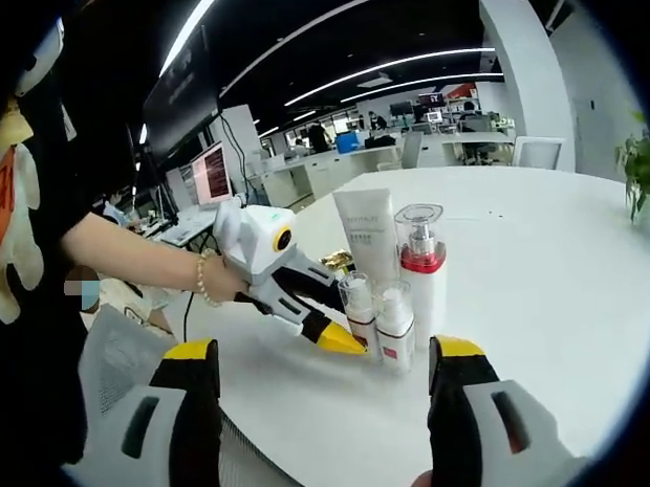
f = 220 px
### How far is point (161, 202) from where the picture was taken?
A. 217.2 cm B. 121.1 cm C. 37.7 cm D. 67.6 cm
B. 121.1 cm

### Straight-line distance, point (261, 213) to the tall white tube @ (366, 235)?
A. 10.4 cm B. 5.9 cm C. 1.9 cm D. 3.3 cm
A. 10.4 cm

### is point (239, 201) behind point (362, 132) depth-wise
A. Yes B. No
B. No

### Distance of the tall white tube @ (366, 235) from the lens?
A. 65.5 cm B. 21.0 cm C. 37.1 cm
B. 21.0 cm

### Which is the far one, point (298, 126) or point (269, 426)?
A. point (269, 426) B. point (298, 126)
B. point (298, 126)

